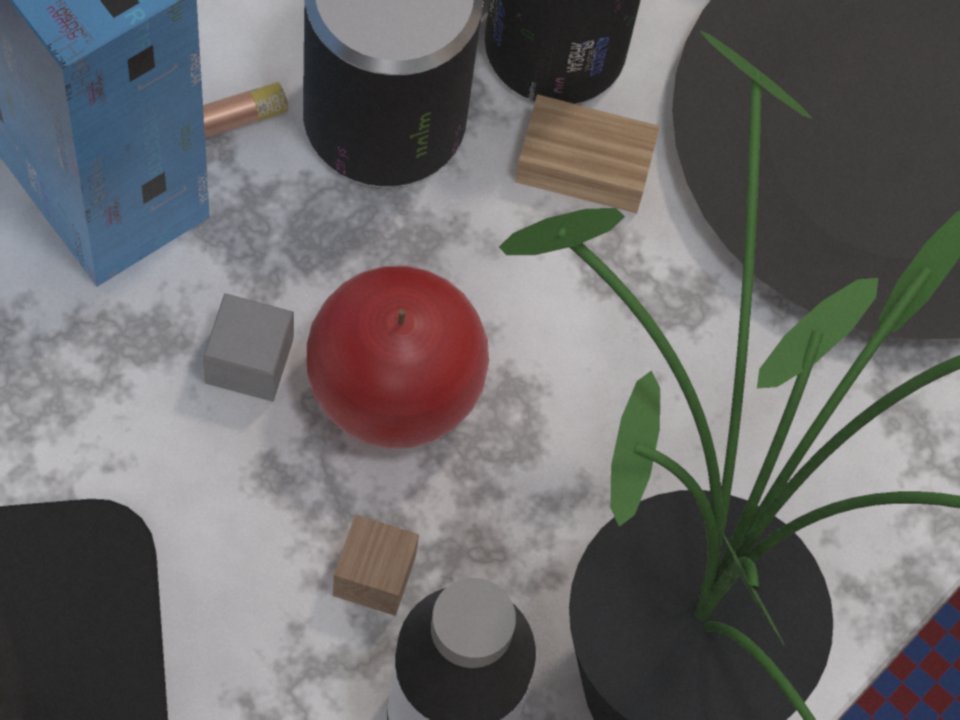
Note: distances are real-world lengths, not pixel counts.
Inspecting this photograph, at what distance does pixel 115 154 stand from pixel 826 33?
0.354 m

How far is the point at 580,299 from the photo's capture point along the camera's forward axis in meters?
1.125

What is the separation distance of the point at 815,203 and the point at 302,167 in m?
0.231

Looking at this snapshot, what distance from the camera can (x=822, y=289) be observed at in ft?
3.671

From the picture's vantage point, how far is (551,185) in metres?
1.140

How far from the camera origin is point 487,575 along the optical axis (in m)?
1.072

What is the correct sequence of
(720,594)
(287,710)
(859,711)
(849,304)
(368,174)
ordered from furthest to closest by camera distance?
(859,711) → (368,174) → (287,710) → (720,594) → (849,304)

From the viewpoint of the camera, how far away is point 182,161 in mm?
1063

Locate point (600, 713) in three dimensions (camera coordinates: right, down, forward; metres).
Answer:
(0.047, 0.139, 1.004)

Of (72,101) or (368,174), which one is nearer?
(72,101)

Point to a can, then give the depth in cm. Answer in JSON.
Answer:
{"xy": [388, 85], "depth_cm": 105.0}

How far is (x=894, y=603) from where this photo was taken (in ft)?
3.542

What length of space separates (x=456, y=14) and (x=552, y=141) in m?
0.101

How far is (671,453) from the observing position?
3.606 feet

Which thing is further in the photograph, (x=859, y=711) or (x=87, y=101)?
(x=859, y=711)

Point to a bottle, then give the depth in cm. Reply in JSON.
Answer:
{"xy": [462, 656], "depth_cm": 91.2}

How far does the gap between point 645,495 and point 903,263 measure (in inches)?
6.39

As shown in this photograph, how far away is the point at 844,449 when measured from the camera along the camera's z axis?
110.6 centimetres

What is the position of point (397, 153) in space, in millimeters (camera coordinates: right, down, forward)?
(-36, -90, 1106)
